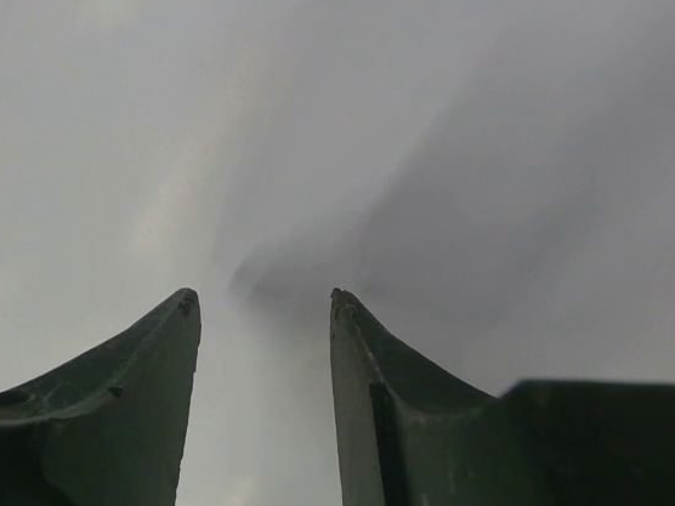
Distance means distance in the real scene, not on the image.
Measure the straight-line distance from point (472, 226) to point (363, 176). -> 0.034 m
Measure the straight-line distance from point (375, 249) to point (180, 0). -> 0.093 m
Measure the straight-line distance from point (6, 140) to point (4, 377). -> 0.095 m
